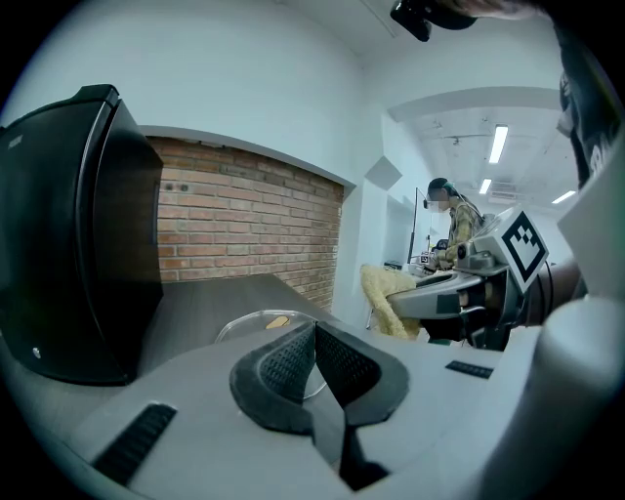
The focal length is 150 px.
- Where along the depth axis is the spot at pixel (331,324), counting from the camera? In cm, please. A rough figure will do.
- 11 cm from the camera.
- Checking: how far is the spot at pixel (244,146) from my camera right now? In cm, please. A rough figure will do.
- Close to 59 cm.
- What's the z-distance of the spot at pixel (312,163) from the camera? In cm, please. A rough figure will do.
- 79 cm or so.
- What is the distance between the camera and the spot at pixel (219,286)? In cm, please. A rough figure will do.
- Approximately 60 cm.
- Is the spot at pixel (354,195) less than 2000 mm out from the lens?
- Yes.
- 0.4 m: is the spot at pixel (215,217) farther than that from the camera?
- Yes.
